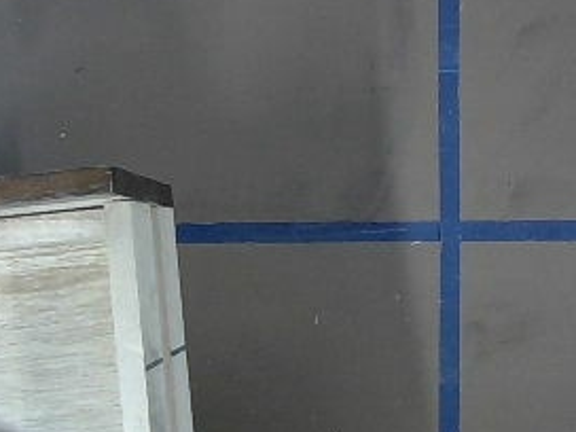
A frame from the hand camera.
In this image, the depth of pixel (x=206, y=123) is roughly 482 millimetres.
The distance of pixel (x=238, y=236) from pixel (x=570, y=397) is about 181 millimetres.
From where the picture was taken, pixel (x=471, y=293) is about 474 millimetres away.
